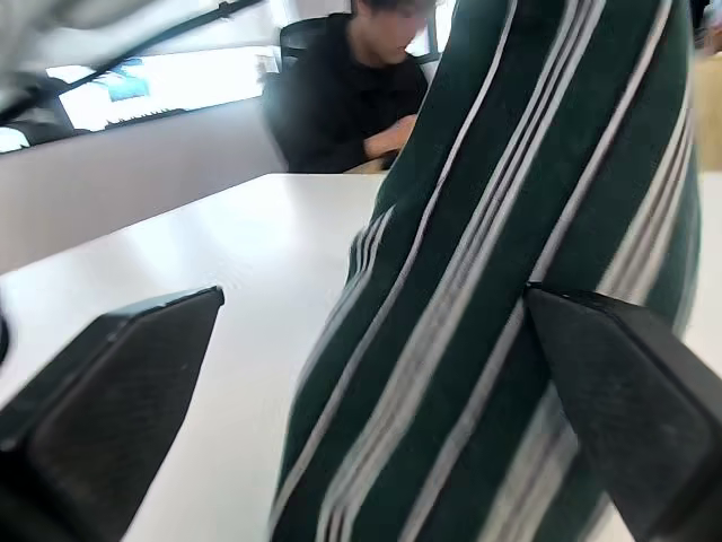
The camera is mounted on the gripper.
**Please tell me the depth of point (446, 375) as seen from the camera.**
around 0.104 meters

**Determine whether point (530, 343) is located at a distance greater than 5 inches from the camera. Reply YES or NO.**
NO

